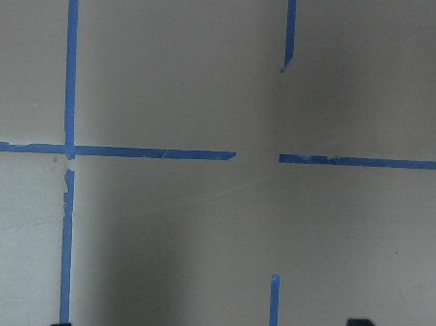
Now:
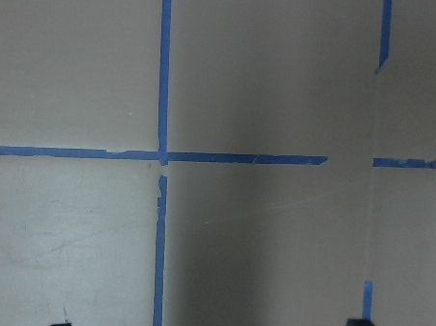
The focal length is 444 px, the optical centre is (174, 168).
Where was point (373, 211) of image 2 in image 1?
[279, 206]
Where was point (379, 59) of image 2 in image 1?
[285, 58]
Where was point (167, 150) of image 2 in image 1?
[74, 143]
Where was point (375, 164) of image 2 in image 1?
[281, 160]
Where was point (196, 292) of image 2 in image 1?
[104, 290]
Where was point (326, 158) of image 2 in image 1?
[234, 154]
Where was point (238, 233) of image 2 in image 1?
[148, 229]
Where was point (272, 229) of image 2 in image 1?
[181, 224]
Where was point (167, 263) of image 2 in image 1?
[74, 260]
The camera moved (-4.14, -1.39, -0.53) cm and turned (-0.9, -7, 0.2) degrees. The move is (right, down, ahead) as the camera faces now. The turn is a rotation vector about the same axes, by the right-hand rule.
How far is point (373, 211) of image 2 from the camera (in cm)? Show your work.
In image 1: (279, 206)
Lens distortion: small
Corrected for the turn = (279, 206) rotated by (0.9, 7, -0.2) degrees = (338, 200)
Parallax in x = 338 - 373 = -35 px
Pixels from centre = 338 - 174 = 164 px
Depth = (focal length * move right - pixels from centre * move ahead) / parallax = (444 * (-4.14) - 164 * (-0.53)) / (-35) = (-1838.16 - (-86.92)) / (-35) = -1751.24 / (-35) = 50.0 cm
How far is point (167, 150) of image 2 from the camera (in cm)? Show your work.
In image 1: (74, 143)
Lens distortion: small
Corrected for the turn = (74, 143) rotated by (0.9, 7, -0.2) degrees = (130, 137)
Parallax in x = 130 - 167 = -37 px
Pixels from centre = 130 - 174 = -44 px
Depth = (focal length * move right - pixels from centre * move ahead) / parallax = (444 * (-4.14) - (-44) * (-0.53)) / (-37) = (-1838.16 - 23.32) / (-37) = -1861.48 / (-37) = 50.3 cm
